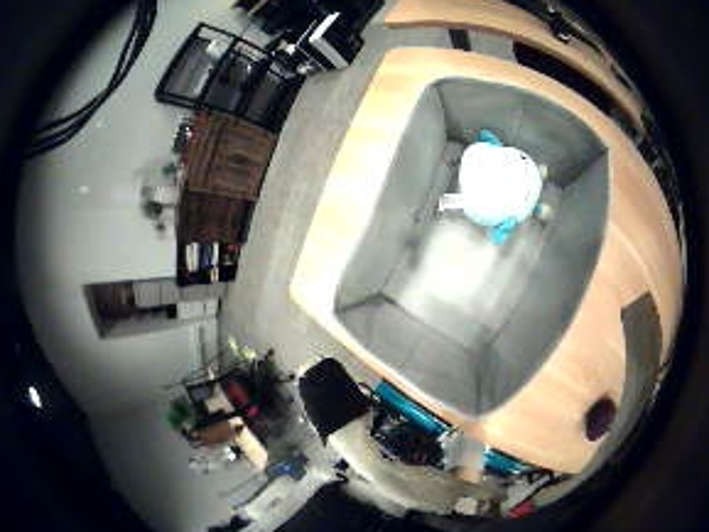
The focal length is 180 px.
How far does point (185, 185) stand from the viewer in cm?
118.0

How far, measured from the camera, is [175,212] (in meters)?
1.310

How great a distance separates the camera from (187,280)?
172.2 cm

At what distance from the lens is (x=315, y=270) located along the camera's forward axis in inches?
17.59

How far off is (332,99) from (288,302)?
6.533ft

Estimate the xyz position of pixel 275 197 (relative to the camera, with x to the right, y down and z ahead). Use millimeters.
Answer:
(-805, -709, 1734)

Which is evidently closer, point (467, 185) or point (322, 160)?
point (467, 185)

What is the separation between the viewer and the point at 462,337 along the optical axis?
0.284 m

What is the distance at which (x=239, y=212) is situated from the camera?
6.050ft

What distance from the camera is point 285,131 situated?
1638mm

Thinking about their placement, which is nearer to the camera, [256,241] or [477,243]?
[477,243]

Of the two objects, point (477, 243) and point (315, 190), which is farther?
point (315, 190)

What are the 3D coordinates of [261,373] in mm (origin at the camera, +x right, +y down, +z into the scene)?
(-1194, 1428, 2032)

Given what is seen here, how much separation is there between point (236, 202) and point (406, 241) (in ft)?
7.004

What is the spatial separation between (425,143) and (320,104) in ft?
6.155

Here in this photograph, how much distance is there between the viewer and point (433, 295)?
0.313 metres

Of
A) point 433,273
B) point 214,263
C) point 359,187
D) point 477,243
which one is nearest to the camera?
point 477,243

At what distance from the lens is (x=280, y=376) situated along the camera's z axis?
188.7 centimetres

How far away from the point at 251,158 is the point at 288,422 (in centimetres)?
326.1

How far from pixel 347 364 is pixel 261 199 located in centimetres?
190.8

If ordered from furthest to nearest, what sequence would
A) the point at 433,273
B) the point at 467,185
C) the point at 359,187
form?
the point at 359,187
the point at 433,273
the point at 467,185

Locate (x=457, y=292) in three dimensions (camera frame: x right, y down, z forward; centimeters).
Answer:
(17.4, 4.6, 29.0)

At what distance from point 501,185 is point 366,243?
0.599 ft
